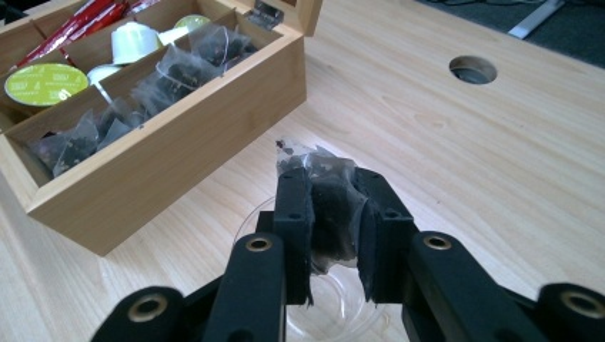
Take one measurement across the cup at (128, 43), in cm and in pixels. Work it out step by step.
Physical size ≈ 4.0 cm
Endpoints: (113, 51), (154, 30)
Size in pixels = sqrt((154 - 113)^2 + (51 - 30)^2) = 46 px
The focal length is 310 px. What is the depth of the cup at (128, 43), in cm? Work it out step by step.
Depth = focal length * physical size / size in pixels = 310 * 4.0 / 46 = 27.0 cm
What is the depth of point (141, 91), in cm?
24.1
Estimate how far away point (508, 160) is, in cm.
26.9
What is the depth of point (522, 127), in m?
0.288
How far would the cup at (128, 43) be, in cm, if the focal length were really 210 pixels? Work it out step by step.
Depth = focal length * physical size / size in pixels = 210 * 4.0 / 46 = 18.3 cm
